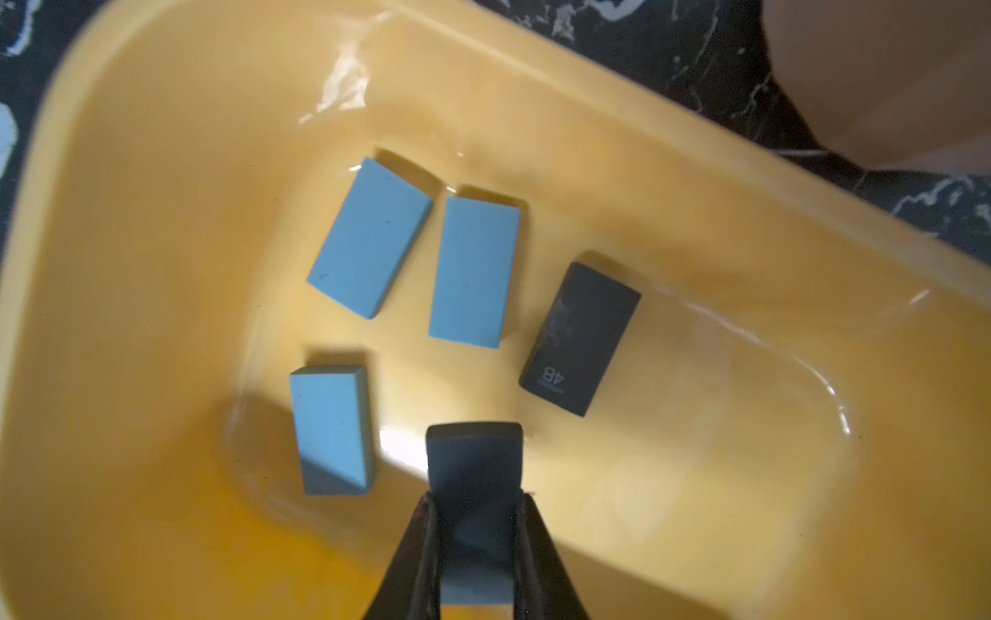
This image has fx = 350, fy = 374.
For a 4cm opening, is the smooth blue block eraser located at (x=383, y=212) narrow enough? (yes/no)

yes

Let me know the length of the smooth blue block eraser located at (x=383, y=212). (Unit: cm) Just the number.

4

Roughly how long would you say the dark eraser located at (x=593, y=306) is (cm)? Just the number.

4

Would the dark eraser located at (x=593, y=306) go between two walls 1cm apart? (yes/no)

no

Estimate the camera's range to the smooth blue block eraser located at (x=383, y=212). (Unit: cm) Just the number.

11

